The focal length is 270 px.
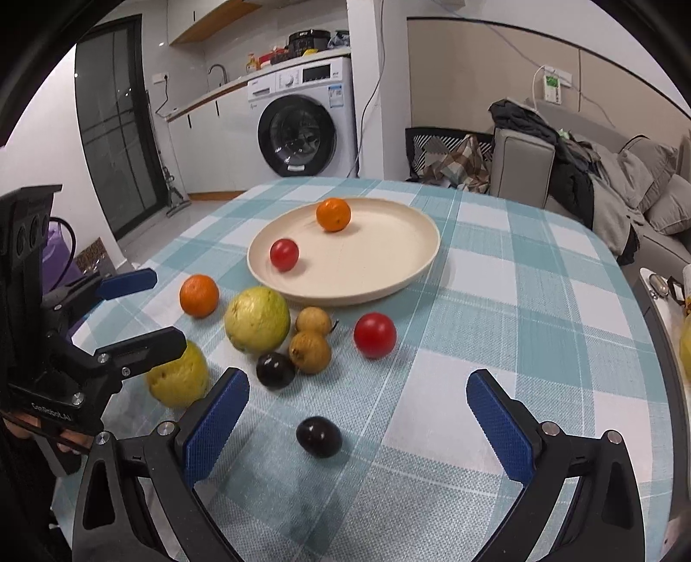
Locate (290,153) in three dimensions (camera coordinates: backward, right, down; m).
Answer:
(-1.272, -0.372, -0.803)

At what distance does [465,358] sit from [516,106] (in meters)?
1.014

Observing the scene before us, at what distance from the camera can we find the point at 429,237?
0.865 feet

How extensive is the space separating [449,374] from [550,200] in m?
0.907

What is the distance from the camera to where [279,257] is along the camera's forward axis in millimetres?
246

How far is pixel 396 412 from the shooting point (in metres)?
0.153

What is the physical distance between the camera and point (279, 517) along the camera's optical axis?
0.105 m

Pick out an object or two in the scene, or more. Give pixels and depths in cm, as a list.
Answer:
- dark plum (318, 435): 12.3 cm
- pale yellow guava (258, 319): 16.2 cm

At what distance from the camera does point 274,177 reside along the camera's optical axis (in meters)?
1.469

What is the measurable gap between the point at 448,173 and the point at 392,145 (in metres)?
0.365

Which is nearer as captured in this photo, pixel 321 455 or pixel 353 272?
pixel 321 455

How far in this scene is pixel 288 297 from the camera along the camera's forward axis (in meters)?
0.205

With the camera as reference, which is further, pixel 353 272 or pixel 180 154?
pixel 180 154

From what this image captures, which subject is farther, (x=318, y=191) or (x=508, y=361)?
(x=318, y=191)

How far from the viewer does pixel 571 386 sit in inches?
5.64

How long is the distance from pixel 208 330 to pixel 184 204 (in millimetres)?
2386

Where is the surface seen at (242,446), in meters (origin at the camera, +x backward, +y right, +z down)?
(-0.137, -0.073, 0.093)

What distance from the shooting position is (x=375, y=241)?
292 mm
